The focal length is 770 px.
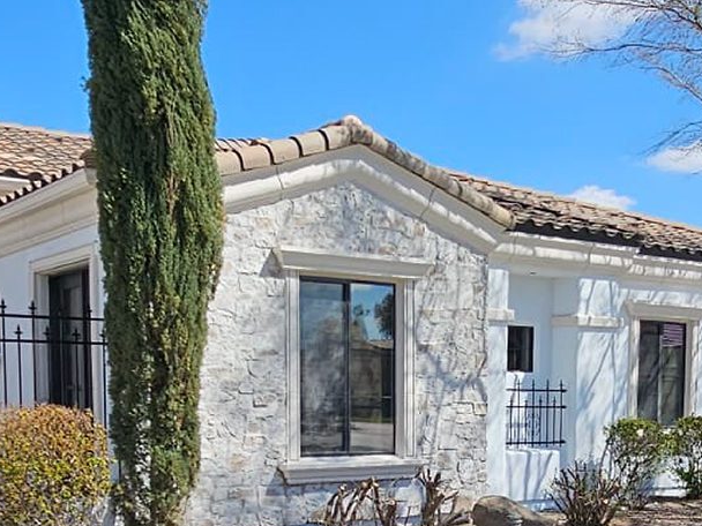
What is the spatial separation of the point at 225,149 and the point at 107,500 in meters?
3.56

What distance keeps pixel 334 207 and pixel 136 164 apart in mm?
2497

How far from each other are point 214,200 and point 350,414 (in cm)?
305

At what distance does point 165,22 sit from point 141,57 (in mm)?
440

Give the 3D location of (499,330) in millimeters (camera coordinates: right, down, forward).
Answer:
(1772, 840, 10089)

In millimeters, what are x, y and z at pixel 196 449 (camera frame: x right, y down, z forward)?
(-1434, 1725, 6998)

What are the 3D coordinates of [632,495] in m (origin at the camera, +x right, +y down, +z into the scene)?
(3.52, 3.00, 10.77)

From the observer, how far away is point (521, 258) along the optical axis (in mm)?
10523

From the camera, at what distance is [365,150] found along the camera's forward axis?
28.4 ft

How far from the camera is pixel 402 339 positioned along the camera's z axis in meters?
9.07

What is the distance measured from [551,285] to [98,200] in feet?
22.4

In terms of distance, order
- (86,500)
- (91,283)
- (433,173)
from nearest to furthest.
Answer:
1. (86,500)
2. (91,283)
3. (433,173)

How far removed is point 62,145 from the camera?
455 inches

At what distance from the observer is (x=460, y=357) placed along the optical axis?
9526 millimetres

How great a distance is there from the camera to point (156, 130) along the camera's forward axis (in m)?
6.67

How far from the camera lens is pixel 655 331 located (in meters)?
12.4

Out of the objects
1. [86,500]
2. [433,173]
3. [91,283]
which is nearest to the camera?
[86,500]

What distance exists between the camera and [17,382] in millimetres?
8870

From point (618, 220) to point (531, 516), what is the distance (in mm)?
6964

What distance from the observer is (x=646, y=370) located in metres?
12.3

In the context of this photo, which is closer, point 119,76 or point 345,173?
point 119,76

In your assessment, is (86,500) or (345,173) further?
(345,173)
